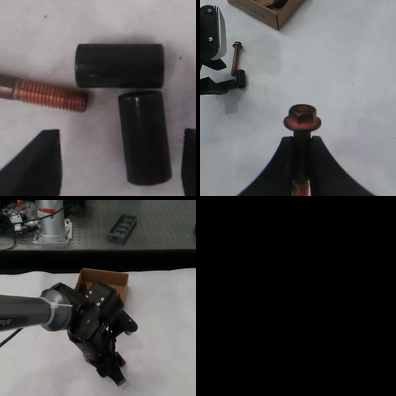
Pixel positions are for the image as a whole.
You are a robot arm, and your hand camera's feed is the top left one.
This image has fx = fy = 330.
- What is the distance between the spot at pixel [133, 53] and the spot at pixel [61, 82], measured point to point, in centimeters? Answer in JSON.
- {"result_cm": 3.4}
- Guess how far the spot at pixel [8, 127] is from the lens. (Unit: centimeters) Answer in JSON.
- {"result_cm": 13.9}
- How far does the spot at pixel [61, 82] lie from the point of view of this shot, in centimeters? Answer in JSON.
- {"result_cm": 13.5}
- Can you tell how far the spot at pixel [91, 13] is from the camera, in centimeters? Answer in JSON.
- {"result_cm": 13.0}
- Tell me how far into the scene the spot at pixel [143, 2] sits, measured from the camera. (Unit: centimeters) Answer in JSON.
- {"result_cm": 12.7}
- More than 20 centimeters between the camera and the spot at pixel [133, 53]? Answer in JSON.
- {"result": false}
